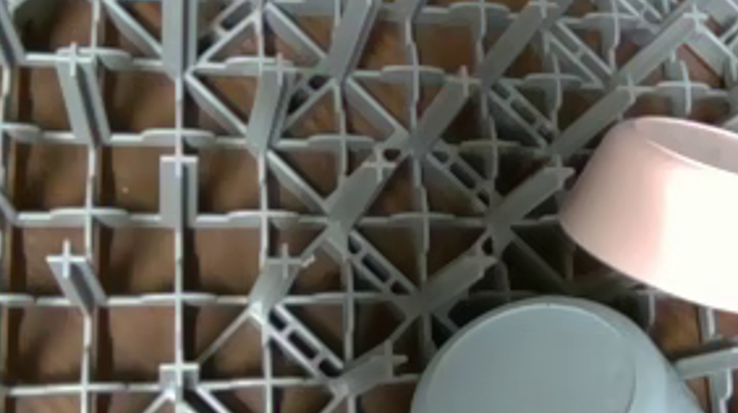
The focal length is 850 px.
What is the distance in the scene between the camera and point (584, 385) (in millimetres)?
305

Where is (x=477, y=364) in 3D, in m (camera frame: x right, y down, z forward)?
(0.043, 0.063, 0.331)

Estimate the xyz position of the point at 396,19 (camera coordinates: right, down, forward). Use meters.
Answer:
(0.014, -0.095, 0.443)

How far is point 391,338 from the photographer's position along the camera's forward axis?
0.39m

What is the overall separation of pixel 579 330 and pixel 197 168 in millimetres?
188

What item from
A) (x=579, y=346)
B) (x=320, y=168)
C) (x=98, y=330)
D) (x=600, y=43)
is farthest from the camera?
(x=600, y=43)

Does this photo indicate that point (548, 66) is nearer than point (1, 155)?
No

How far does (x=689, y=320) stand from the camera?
1.412 ft

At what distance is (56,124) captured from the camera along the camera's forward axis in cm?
39.8

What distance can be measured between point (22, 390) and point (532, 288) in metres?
0.24

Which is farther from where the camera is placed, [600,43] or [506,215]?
[600,43]

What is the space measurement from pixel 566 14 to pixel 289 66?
0.16 metres

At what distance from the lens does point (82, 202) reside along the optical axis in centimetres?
38.9

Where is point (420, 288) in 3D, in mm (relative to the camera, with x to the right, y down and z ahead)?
(24, 39, 399)

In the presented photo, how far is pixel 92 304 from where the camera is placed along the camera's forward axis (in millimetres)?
371

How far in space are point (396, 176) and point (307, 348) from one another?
95mm

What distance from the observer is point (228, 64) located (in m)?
0.41

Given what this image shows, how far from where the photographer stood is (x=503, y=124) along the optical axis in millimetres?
439

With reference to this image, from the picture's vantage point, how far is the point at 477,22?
0.45 metres

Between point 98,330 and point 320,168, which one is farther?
point 320,168

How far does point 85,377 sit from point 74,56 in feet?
0.46

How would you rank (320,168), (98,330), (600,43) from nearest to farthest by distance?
(98,330), (320,168), (600,43)

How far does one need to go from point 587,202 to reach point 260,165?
153mm
